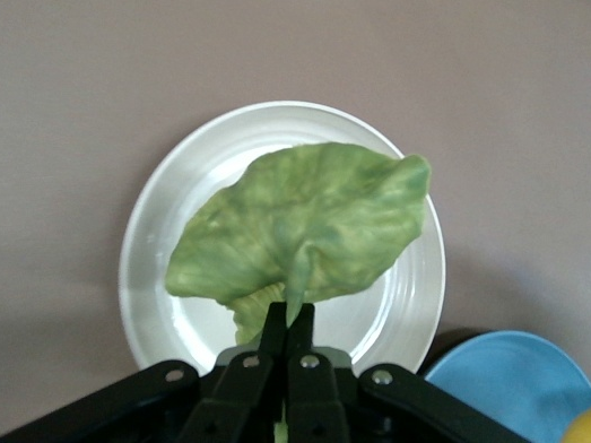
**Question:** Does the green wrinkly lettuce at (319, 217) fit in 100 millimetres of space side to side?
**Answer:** Yes

